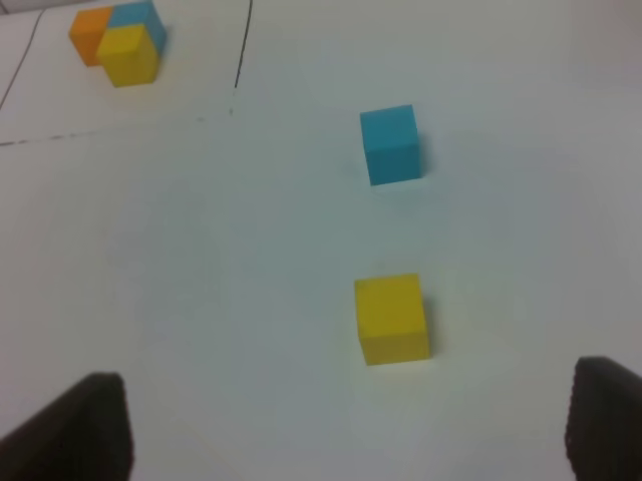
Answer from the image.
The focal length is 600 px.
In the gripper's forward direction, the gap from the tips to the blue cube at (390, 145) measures 316 mm.
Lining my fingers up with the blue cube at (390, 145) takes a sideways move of 47 mm to the right.
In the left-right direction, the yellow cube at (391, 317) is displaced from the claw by 38 mm to the right.
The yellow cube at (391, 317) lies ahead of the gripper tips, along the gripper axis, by 204 mm.
